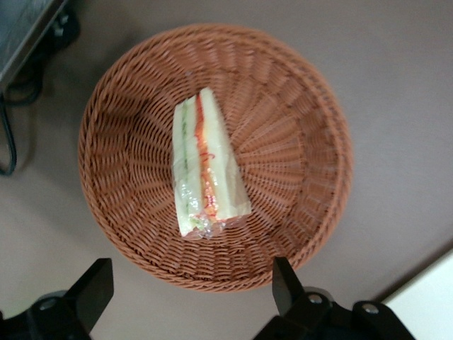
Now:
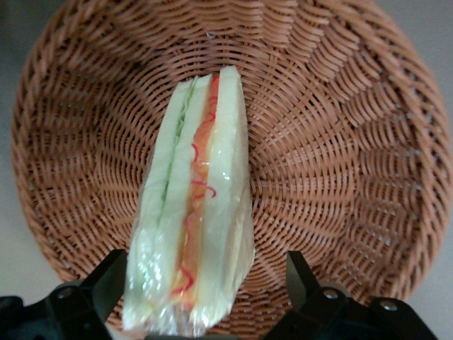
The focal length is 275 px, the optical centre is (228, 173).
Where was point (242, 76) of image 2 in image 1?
[214, 91]
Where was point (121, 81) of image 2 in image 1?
[138, 113]
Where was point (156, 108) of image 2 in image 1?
[164, 125]
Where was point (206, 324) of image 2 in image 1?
[225, 219]
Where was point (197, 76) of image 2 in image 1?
[186, 98]
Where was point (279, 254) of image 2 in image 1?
[267, 202]
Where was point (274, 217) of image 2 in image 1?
[256, 175]
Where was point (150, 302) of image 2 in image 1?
[193, 215]
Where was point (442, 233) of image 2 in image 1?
[350, 152]
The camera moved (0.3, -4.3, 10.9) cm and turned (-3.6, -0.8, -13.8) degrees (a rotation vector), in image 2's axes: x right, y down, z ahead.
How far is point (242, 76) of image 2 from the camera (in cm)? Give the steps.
Match in image 1: (214, 91)
Lens distortion: small
Without the rotation = (214, 91) rotated by (3.6, 0.8, 13.8) degrees = (240, 71)
Parallax in y = 71 − 76 = -5 px, too small to triangulate
Depth ≈ 19.4 cm
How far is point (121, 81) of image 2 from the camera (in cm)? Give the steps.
Match in image 1: (138, 113)
Lens distortion: small
Without the rotation = (138, 113) rotated by (3.6, 0.8, 13.8) degrees = (160, 75)
Parallax in x = 160 − 121 = 39 px
Pixels from centre = 160 − 228 = -68 px
Depth = (focal length × move right − pixels from centre × move ahead) ÷ parallax = (275 × 0.3 − (-68) × 10.9) ÷ 39 = (82.5 − (-741.2)) ÷ 39 = 823.7 ÷ 39 = 21.1 cm
